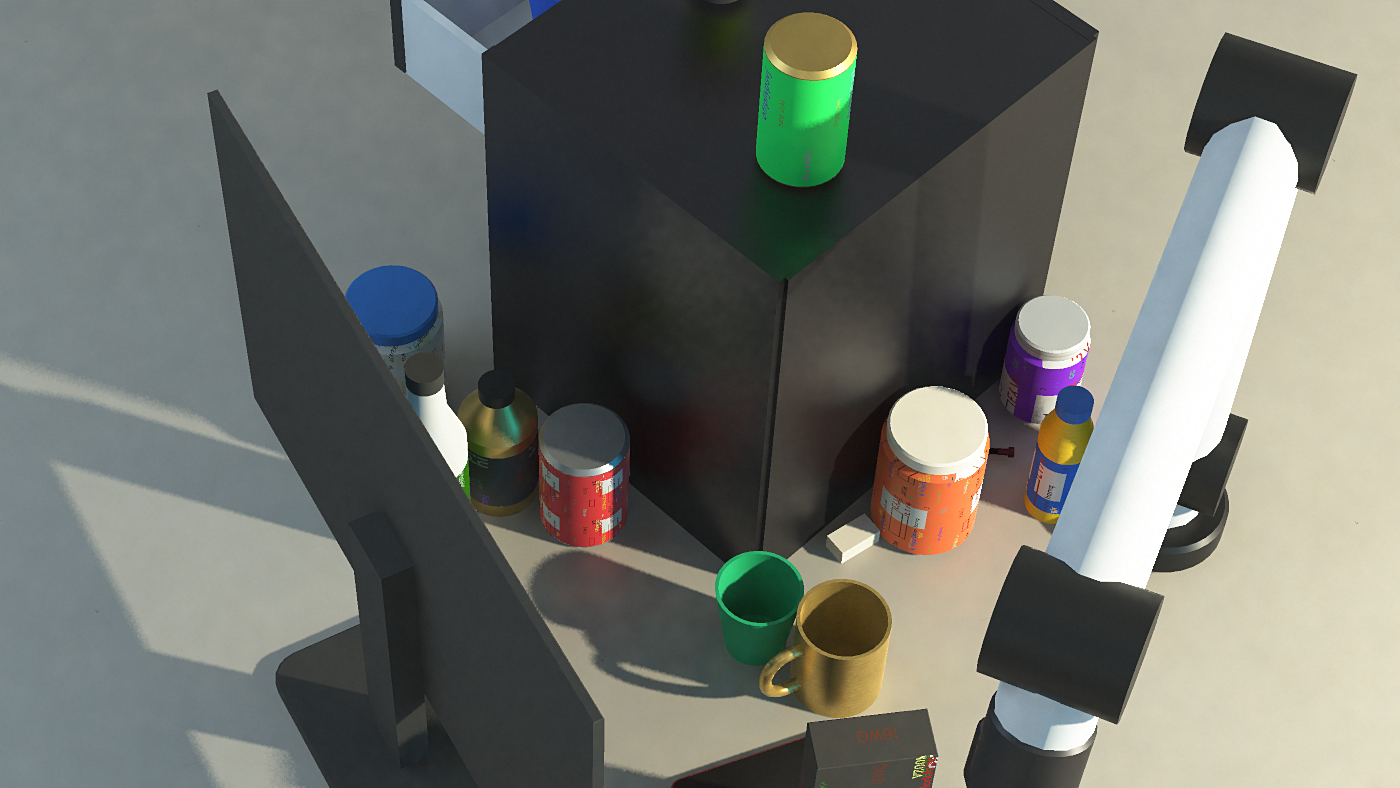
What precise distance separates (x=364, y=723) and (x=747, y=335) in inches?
17.64

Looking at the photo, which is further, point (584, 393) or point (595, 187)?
point (584, 393)

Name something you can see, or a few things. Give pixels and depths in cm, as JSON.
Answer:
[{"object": "cup", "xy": [757, 605], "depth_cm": 227.6}, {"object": "bottle", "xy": [501, 445], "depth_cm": 225.9}]

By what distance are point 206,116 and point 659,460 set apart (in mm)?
609

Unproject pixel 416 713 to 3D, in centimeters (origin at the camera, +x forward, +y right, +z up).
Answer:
(212.8, -21.6, -24.4)

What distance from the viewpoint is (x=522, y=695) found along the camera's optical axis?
1.829 m

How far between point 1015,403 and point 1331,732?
1.275 ft

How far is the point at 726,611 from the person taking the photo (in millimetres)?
2198

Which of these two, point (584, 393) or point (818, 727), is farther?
point (584, 393)

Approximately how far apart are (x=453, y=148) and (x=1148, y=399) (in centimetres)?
98.1

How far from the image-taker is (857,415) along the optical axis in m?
2.246

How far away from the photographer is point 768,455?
2.167 m

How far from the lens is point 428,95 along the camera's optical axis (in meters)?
2.623

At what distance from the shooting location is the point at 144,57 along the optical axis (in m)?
2.639

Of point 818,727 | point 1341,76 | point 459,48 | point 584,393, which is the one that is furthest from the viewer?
point 584,393

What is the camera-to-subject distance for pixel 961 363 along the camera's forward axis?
235.1 centimetres

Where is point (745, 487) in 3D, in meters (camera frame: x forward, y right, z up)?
(2.211, 0.036, -0.074)

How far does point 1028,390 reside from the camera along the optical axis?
2377 millimetres
